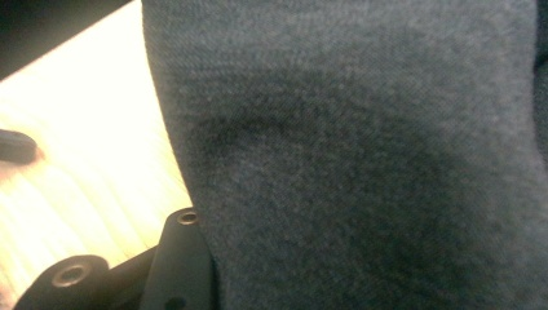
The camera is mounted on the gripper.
How far is pixel (13, 101) from where the picture was taken?
(A) 13 inches
(B) 9 inches
(B)

Is the gap between the camera and pixel (63, 154) smaller than 20 inches?
(A) Yes
(B) No
(A)

From pixel (56, 136), how far is pixel (147, 118)? Roughly is fine.
3 inches

how far away is pixel (83, 76) from the camera in this shot
(A) 6 inches
(B) 10 inches
(B)

distance from camera to pixel (107, 154)?
(A) 3 inches
(B) 8 inches
(C) 4 inches
(D) 5 inches
(B)

How far is it from pixel (83, 76) over to pixel (63, 154)?
(A) 3 inches
(B) 6 inches
(A)

How far is pixel (107, 154) located from pixel (13, 101)?
(A) 3 inches
(B) 5 inches
(B)

20 inches — is pixel (56, 153) closer than that to the camera?
(A) Yes
(B) No
(A)

